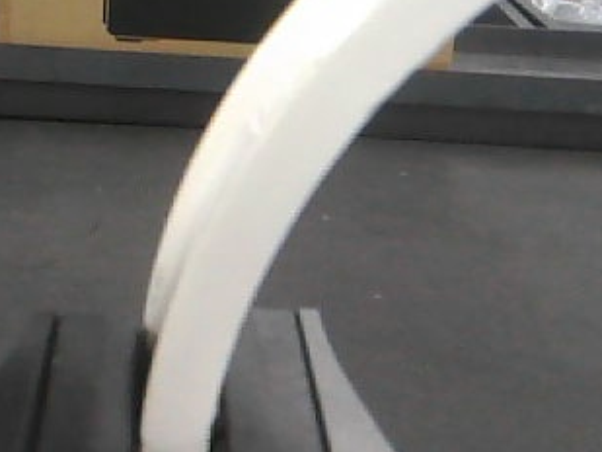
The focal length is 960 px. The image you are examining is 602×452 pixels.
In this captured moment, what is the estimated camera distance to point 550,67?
1.18 m

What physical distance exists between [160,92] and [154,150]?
0.07m

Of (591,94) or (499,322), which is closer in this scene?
(499,322)

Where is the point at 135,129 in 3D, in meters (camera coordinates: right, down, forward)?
(-0.160, -0.093, 0.927)

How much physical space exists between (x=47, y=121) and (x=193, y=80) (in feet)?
0.50

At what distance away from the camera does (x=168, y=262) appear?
89 mm

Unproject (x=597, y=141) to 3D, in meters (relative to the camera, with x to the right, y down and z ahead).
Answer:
(0.290, -0.087, 1.009)

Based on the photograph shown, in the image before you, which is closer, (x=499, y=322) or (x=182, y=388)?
(x=182, y=388)

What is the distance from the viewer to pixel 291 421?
0.09m

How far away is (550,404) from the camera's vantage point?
0.66 meters

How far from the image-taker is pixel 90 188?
815 millimetres

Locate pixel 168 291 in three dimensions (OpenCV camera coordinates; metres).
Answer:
(-0.012, 0.006, 0.087)

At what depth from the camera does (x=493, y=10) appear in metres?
1.33

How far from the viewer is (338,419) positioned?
0.09 meters

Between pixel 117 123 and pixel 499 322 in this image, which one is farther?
pixel 117 123

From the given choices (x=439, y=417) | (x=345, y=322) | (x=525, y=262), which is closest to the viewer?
(x=439, y=417)

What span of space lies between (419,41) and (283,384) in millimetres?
35

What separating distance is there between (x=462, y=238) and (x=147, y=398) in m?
0.75

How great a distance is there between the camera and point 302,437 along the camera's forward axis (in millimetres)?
88

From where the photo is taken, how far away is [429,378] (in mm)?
660

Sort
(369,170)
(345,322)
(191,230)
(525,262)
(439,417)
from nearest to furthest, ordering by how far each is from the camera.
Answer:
(191,230) → (439,417) → (345,322) → (525,262) → (369,170)

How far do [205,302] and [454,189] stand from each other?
0.83 meters

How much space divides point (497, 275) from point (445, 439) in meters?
0.20
